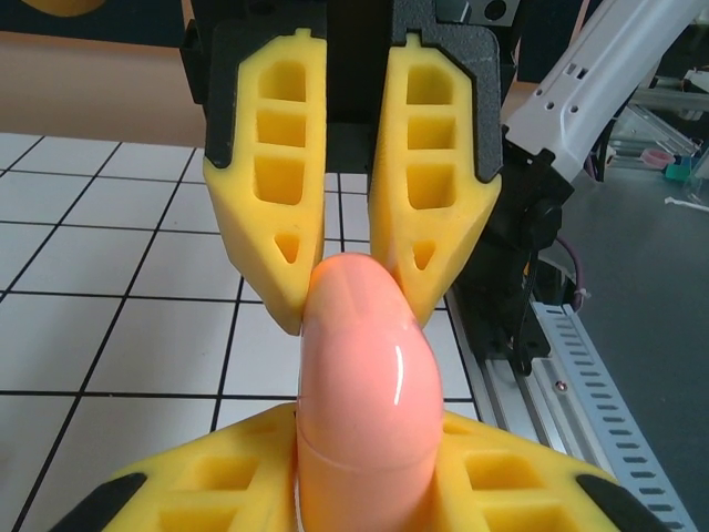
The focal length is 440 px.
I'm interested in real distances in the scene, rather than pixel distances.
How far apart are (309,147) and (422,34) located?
0.040 metres

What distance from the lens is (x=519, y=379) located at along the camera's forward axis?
0.373 meters

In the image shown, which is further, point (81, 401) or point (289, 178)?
point (81, 401)

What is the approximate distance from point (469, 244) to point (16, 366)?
374 mm

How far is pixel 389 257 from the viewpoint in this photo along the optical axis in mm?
95

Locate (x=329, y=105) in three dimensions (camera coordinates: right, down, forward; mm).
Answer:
(-7, -52, 141)

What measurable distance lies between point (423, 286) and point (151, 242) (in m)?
0.428

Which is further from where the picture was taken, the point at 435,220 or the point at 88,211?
the point at 88,211

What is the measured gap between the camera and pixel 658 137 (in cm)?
81.7

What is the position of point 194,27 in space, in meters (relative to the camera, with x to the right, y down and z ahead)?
(-0.047, -0.071, 0.129)

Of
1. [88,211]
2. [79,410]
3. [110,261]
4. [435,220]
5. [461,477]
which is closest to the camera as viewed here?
[461,477]

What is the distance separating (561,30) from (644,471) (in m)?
0.562

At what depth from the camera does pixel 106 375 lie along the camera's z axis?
13.08 inches

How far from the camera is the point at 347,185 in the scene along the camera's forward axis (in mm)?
580

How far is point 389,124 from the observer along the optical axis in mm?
98

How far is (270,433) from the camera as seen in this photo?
7.4 centimetres

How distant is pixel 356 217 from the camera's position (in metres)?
0.526

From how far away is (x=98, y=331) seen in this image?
1.185 feet

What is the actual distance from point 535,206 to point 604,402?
0.174 metres

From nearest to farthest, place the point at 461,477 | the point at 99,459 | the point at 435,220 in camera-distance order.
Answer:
the point at 461,477, the point at 435,220, the point at 99,459

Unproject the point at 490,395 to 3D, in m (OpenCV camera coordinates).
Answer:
(0.113, 0.104, 0.358)

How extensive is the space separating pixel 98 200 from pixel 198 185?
0.369 ft
